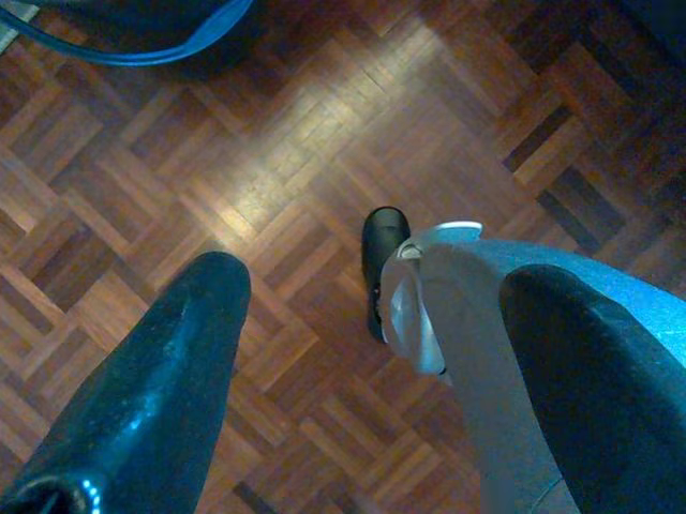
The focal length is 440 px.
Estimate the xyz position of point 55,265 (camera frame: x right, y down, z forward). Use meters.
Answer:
(-0.425, 0.012, 0.636)

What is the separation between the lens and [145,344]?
63 mm

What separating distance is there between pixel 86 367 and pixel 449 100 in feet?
2.193

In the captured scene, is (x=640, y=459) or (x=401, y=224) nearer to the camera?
(x=640, y=459)

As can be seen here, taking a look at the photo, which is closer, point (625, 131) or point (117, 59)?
point (117, 59)

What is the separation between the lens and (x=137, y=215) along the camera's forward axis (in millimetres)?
630

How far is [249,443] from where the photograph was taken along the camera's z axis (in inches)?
25.71

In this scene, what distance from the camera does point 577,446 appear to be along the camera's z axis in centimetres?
7.4

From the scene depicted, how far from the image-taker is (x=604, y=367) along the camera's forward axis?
6.7 centimetres

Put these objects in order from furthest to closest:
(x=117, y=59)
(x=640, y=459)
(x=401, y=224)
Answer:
1. (x=401, y=224)
2. (x=117, y=59)
3. (x=640, y=459)

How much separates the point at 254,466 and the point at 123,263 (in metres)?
0.364

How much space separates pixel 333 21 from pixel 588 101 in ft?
1.268

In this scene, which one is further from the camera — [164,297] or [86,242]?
[86,242]

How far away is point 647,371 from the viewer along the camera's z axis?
0.061 metres

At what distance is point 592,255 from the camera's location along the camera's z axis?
63.7cm

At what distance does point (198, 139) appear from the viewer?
2.035 ft

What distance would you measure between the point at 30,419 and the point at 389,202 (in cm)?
63.0

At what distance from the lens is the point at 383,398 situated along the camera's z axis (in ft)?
2.138

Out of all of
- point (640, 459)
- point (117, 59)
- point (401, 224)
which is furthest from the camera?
point (401, 224)

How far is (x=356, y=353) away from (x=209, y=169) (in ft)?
1.140

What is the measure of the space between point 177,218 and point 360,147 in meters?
0.288

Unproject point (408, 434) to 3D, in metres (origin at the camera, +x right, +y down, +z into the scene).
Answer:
(0.104, 0.273, 0.657)

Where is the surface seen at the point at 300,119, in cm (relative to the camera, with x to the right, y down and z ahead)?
(-5.9, -19.8, 61.7)
